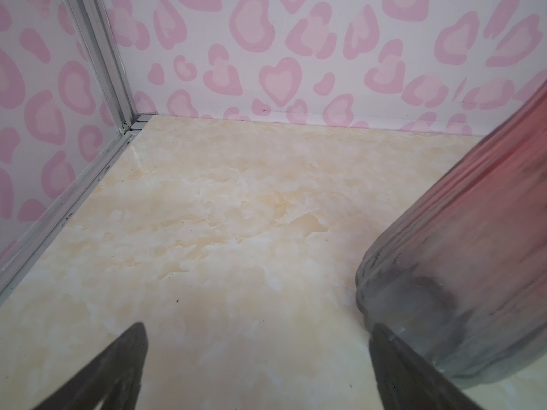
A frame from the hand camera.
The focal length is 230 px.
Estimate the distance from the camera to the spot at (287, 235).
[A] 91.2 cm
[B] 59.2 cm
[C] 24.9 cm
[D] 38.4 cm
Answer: C
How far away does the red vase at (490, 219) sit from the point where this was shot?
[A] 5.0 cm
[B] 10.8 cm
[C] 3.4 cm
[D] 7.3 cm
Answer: B
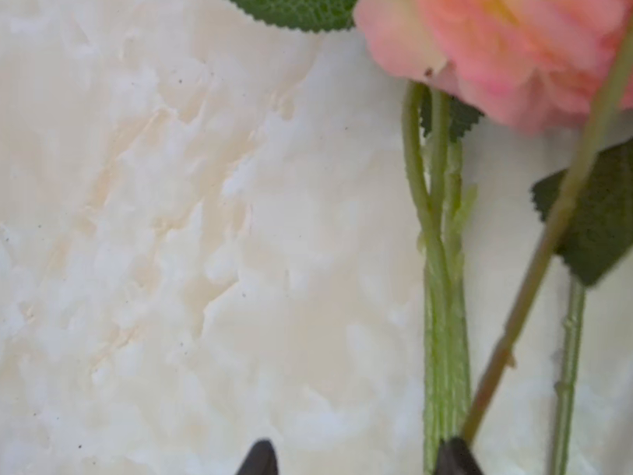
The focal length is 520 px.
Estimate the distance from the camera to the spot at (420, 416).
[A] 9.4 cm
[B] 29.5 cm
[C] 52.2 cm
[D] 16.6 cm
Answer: D
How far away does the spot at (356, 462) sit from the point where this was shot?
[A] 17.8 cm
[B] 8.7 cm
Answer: A
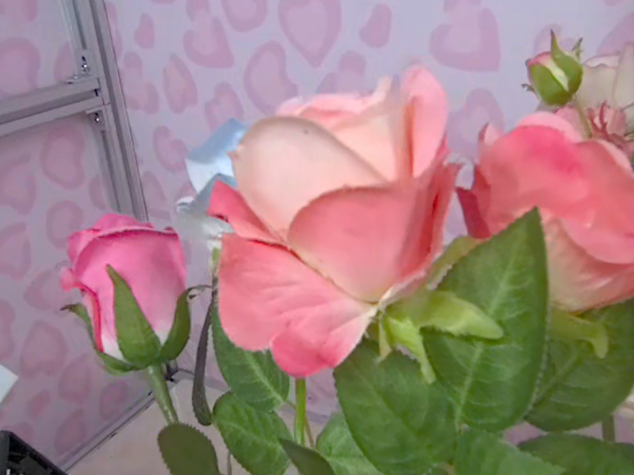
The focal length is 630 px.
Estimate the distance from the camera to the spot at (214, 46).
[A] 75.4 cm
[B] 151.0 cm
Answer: A
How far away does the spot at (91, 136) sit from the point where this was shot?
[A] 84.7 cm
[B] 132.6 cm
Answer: A
